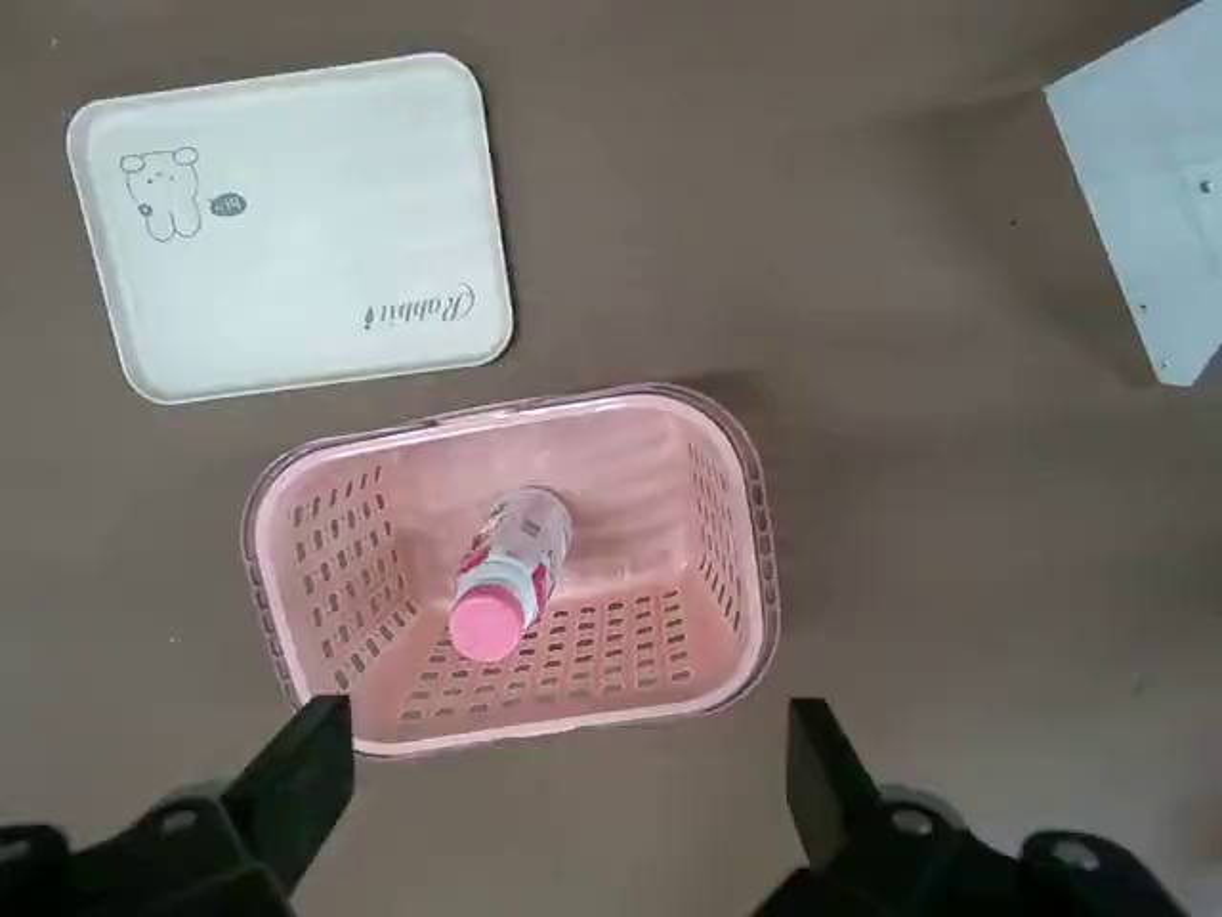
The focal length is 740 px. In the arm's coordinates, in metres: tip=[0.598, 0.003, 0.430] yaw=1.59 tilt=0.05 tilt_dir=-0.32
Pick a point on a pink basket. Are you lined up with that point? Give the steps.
Pink basket: at (655, 629)
Going straight down, the gripper lands at: (622, 437)
Offset right in the picture: about 0.025 m
Offset up in the picture: about -0.129 m
Picture right, in the arm's axes = (cos(yaw), sin(yaw)) = (cos(1.59), sin(1.59)) = (-0.019, 1.000)
Picture up, in the arm's axes = (-sin(yaw), cos(yaw)) = (-1.000, -0.019)
Move = offset right * picture right + offset up * picture up = 0.025 * (-0.019, 1.000) + (-0.129) * (-1.000, -0.019) = (0.129, 0.027) m
Target = tip + move = (0.598, 0.003) + (0.129, 0.027) = (0.727, 0.030) m
Distance to move = sqrt(0.129^2 + 0.027^2) = 0.132 m
Lined up (within 0.02 m)? 0.132 >= 0.02, so no
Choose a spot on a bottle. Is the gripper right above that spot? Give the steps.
Bottle: at (510, 564)
Going straight down, the gripper lands at: (622, 437)
Offset right in the picture: about -0.061 m
Offset up in the picture: about -0.051 m
Picture right, in the arm's axes = (cos(yaw), sin(yaw)) = (cos(1.59), sin(1.59)) = (-0.019, 1.000)
Picture up, in the arm's axes = (-sin(yaw), cos(yaw)) = (-1.000, -0.019)
Move = offset right * picture right + offset up * picture up = -0.061 * (-0.019, 1.000) + (-0.051) * (-1.000, -0.019) = (0.052, -0.060) m
Target = tip + move = (0.598, 0.003) + (0.052, -0.060) = (0.650, -0.057) m
Distance to move = sqrt(0.052^2 + (-0.060)^2) = 0.079 m
Lined up (within 0.02 m)? 0.079 >= 0.02, so no
